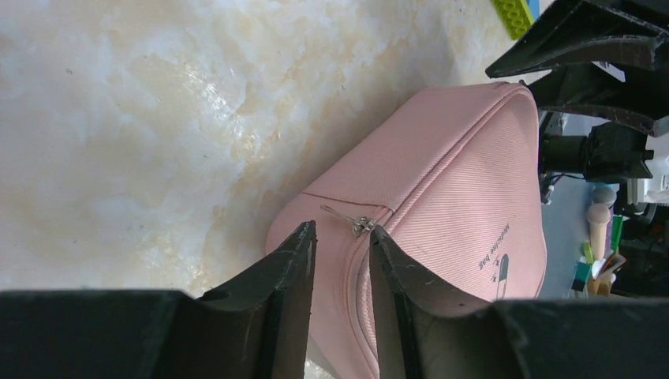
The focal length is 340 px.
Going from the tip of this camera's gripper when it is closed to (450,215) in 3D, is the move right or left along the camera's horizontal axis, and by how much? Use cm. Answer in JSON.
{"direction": "right", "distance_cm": 6.6}

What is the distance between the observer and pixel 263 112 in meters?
0.223

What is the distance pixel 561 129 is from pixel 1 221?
0.751m

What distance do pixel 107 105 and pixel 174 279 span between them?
0.329 feet

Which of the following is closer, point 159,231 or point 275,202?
point 159,231

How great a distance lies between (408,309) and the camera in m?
0.067

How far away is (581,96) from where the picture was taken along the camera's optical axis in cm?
28.1

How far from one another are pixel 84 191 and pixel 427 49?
30.9 cm

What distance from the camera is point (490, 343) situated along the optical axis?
0.121ft

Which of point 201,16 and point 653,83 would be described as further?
point 653,83

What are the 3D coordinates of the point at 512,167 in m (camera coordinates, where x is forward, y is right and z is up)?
(0.260, 0.132, 0.017)

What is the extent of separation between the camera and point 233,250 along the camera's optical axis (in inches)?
8.66

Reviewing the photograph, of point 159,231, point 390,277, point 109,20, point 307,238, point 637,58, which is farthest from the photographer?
point 637,58

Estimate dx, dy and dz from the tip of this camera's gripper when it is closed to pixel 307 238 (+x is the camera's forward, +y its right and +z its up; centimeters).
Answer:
(-2.6, -1.2, 0.1)

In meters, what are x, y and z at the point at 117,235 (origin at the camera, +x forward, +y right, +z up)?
(0.174, -0.115, -0.024)

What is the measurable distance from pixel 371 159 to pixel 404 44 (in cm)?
15.3

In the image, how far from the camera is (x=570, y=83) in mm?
293

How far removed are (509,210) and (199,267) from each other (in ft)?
0.732

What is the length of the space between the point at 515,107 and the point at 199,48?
223mm

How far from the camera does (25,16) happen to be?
0.142 m

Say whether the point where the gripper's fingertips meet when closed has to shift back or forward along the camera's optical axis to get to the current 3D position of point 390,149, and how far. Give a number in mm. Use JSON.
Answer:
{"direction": "forward", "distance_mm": 74}

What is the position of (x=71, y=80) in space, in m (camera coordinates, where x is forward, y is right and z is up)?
(0.154, -0.123, 0.050)

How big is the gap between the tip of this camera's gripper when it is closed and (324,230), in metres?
0.033

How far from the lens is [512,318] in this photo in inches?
1.28

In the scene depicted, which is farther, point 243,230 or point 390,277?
point 243,230

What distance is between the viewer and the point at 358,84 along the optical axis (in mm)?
280

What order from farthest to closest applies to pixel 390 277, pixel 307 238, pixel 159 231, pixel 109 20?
pixel 159 231, pixel 109 20, pixel 307 238, pixel 390 277
